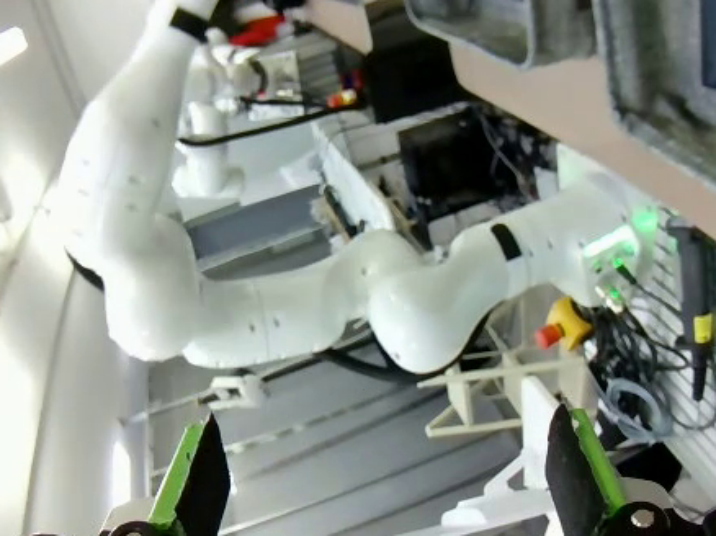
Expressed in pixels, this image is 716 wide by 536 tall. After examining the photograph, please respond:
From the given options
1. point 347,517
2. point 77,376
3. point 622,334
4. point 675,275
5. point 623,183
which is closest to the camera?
point 675,275

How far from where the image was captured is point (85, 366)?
10.604 ft

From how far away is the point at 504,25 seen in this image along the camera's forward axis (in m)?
0.616

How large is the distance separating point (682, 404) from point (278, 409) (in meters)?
3.651

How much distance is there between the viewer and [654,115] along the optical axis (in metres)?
0.408

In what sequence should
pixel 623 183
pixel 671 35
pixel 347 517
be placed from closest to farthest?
pixel 671 35, pixel 623 183, pixel 347 517

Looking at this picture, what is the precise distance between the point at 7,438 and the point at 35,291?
1.000m

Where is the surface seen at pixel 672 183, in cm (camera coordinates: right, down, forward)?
(28.0, -7.5, 48.1)

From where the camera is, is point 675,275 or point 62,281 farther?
point 62,281

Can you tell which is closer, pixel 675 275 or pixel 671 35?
pixel 671 35

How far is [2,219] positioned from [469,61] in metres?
2.841

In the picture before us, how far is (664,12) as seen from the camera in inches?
14.83

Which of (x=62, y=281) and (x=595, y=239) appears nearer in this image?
(x=595, y=239)

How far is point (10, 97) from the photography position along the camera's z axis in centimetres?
337.5

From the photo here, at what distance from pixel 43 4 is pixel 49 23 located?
0.196 meters

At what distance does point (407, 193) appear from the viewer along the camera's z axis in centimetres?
280.1

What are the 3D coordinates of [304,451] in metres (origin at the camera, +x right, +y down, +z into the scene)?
(-0.353, 1.241, 3.924)

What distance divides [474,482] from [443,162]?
2.074 meters

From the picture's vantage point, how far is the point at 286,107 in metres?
1.986

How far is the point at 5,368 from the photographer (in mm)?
2340

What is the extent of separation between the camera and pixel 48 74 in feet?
13.953

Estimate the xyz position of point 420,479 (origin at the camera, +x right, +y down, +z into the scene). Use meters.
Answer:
(0.408, 1.345, 3.660)

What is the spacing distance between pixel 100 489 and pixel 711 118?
316.8cm
